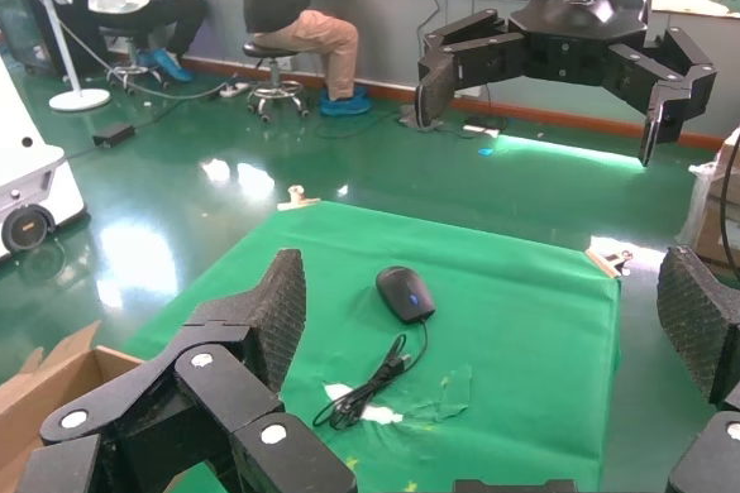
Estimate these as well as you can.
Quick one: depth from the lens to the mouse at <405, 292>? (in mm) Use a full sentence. The distance from the camera to the mouse at <405, 292> is 747 mm.
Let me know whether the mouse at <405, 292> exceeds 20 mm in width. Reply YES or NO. YES.
